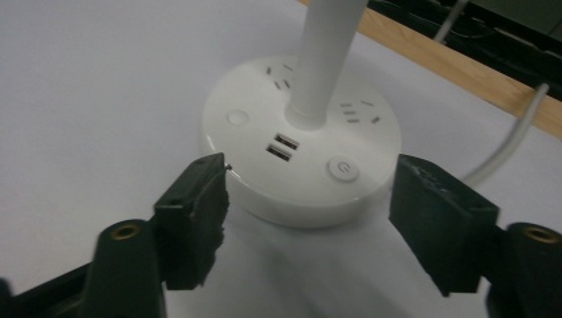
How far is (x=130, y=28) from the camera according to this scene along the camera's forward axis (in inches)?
9.39

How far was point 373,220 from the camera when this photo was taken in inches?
6.55

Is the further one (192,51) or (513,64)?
(513,64)

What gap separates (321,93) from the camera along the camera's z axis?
5.58 inches

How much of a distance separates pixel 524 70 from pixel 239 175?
6.378ft

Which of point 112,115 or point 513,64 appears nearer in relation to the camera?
point 112,115

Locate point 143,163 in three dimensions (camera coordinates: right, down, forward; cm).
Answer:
(-8.0, 0.3, 16.8)

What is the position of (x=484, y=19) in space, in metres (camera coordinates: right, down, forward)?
(1.160, -0.794, 1.626)

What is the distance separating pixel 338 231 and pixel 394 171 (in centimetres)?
4.4

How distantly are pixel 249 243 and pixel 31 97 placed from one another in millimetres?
171

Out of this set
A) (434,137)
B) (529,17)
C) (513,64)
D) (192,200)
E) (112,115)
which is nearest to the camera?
(192,200)

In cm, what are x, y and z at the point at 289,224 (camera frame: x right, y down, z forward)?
(0.5, 3.3, 14.4)

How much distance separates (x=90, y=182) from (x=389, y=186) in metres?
0.161

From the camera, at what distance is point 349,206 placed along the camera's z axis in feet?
0.456

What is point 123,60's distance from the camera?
215 mm

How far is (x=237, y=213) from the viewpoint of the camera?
0.518 ft

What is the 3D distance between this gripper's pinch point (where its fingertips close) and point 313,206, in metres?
0.028

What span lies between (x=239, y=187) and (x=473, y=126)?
0.197 meters

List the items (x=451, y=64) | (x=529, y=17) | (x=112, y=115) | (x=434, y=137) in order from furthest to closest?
(x=529, y=17) → (x=451, y=64) → (x=434, y=137) → (x=112, y=115)

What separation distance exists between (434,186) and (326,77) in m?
0.074

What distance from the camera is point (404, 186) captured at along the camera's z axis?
91mm

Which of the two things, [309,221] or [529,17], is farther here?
[529,17]

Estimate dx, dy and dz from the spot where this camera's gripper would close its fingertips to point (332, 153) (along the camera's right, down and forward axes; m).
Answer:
(0.018, -0.010, 0.040)

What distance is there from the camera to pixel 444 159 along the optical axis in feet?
0.660

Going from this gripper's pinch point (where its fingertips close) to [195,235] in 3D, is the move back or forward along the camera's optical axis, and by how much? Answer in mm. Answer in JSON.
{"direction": "back", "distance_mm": 41}

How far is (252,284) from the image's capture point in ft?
0.454

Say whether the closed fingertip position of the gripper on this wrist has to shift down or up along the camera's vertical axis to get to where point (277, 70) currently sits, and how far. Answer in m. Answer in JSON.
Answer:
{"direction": "up", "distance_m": 0.063}
